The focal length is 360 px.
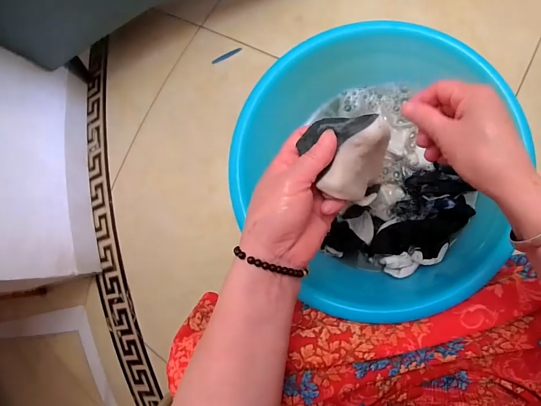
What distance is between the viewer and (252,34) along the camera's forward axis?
85.2 cm

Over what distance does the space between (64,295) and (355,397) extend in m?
1.033

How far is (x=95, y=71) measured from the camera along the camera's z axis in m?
1.054

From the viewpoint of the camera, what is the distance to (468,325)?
0.330 meters

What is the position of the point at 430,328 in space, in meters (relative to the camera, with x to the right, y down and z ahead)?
(0.169, 0.141, 0.352)

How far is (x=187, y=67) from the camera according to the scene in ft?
2.972

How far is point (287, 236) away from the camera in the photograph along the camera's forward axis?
0.270m

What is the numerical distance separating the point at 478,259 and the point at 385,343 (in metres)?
0.141

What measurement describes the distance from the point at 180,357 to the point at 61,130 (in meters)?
0.867

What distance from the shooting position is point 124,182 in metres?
0.951

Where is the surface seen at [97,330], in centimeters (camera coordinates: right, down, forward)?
(-55.4, 37.5, 97.0)

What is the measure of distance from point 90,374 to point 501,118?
126.3 centimetres

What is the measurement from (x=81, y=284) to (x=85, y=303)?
0.059 metres

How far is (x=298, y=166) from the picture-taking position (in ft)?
0.899

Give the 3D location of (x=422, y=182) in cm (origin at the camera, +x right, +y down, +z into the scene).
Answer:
(20.6, -2.8, 45.9)

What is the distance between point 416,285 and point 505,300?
0.145 metres

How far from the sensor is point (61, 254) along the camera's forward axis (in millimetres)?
857

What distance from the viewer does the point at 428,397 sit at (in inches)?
13.14
